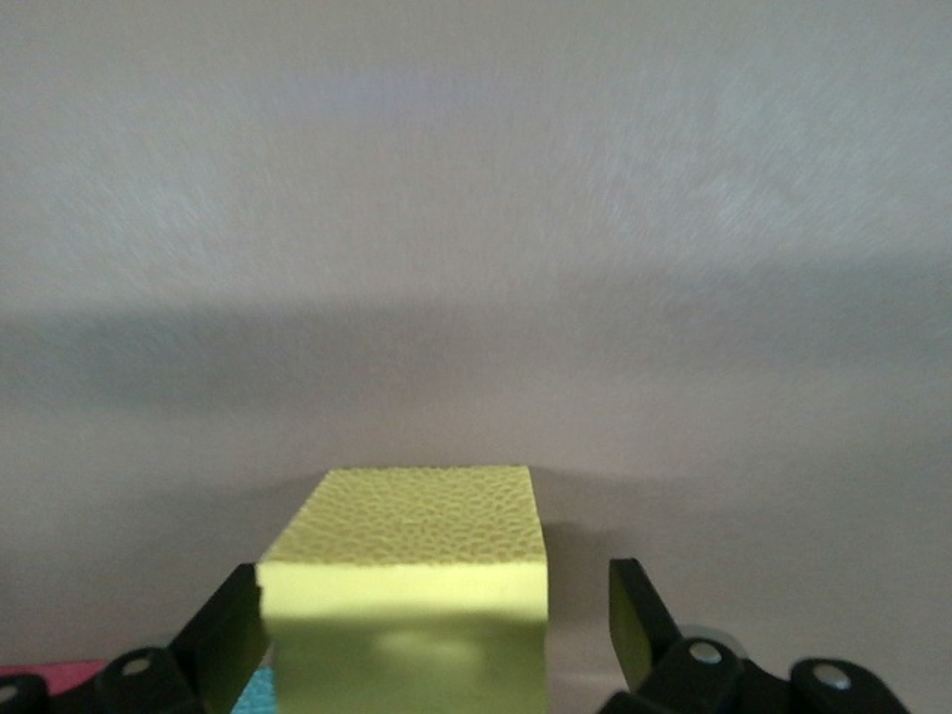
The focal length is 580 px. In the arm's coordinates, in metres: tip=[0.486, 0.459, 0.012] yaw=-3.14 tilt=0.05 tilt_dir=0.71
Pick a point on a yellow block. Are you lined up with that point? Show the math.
Yellow block: at (409, 582)
Where the gripper would land: (441, 568)
Gap right in the picture: about -0.001 m
Gap up in the picture: about 0.024 m (measured parallel to the ground, though from here the point appears below the landing spot)
Picture right, in the arm's axes = (cos(yaw), sin(yaw)) = (cos(-3.14), sin(-3.14)) = (-1.000, -0.002)
Picture up, in the arm's axes = (-sin(yaw), cos(yaw)) = (0.002, -1.000)
Move = gap right * picture right + gap up * picture up = -0.001 * (-1.000, -0.002) + 0.024 * (0.002, -1.000) = (0.001, -0.024) m
Goal = tip + move = (0.486, 0.459) + (0.001, -0.024) = (0.487, 0.435) m
Length of the move = sqrt(0.001^2 + (-0.024)^2) = 0.024 m
Lined up (within 0.02 m)? 0.024 >= 0.02, so no
